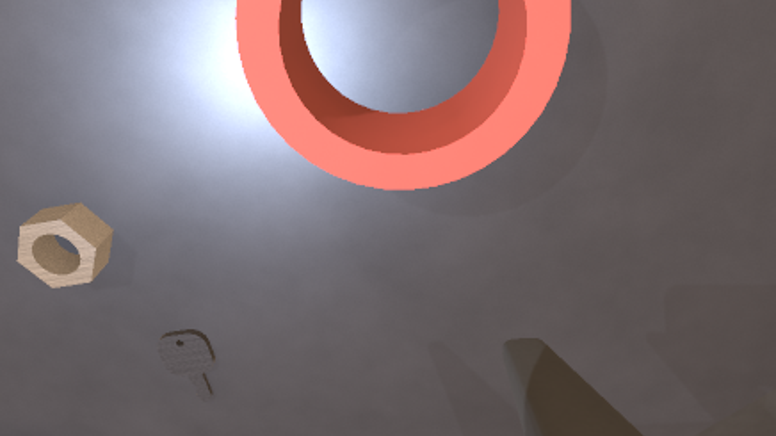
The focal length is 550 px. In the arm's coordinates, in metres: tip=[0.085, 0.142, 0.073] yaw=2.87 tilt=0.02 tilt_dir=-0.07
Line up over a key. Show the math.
Key: at (189, 358)
Going straight down, the gripper lands at: (316, 151)
Gap right in the image ~ -0.084 m
Gap up in the image ~ -0.125 m
Image right, in the arm's axes = (cos(yaw), sin(yaw)) = (cos(2.87), sin(2.87)) = (-0.963, 0.268)
Image up, in the arm's axes = (-sin(yaw), cos(yaw)) = (-0.268, -0.963)
Move = gap right * image right + gap up * image up = -0.084 * (-0.963, 0.268) + (-0.125) * (-0.268, -0.963) = (0.114, 0.098) m
Goal = tip + move = (0.085, 0.142) + (0.114, 0.098) = (0.199, 0.240) m
Length of the move = sqrt(0.114**2 + 0.098**2) = 0.150 m
Lined up before the move (within 0.02 m)? 0.150 >= 0.02, so no
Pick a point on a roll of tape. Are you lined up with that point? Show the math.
Roll of tape: at (508, 64)
Going straight down, the gripper lands at: (316, 151)
Gap right in the image ~ 0.066 m
Gap up in the image ~ 0.024 m
Image right, in the arm's axes = (cos(yaw), sin(yaw)) = (cos(2.87), sin(2.87)) = (-0.963, 0.268)
Image up, in the arm's axes = (-sin(yaw), cos(yaw)) = (-0.268, -0.963)
Move = gap right * image right + gap up * image up = 0.066 * (-0.963, 0.268) + 0.024 * (-0.268, -0.963) = (-0.070, -0.005) m
Goal = tip + move = (0.085, 0.142) + (-0.070, -0.005) = (0.015, 0.137) m
Length of the move = sqrt((-0.070)**2 + (-0.005)**2) = 0.070 m
Lined up (within 0.02 m)? 0.070 >= 0.02, so no
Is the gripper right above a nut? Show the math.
Nut: at (59, 258)
Going straight down, the gripper lands at: (316, 151)
Gap right in the image ~ -0.130 m
Gap up in the image ~ -0.061 m
Image right, in the arm's axes = (cos(yaw), sin(yaw)) = (cos(2.87), sin(2.87)) = (-0.963, 0.268)
Image up, in the arm's axes = (-sin(yaw), cos(yaw)) = (-0.268, -0.963)
Move = gap right * image right + gap up * image up = -0.130 * (-0.963, 0.268) + (-0.061) * (-0.268, -0.963) = (0.142, 0.024) m
Goal = tip + move = (0.085, 0.142) + (0.142, 0.024) = (0.227, 0.166) m
Length of the move = sqrt(0.142**2 + 0.024**2) = 0.144 m
Lined up (within 0.02 m)? 0.144 >= 0.02, so no
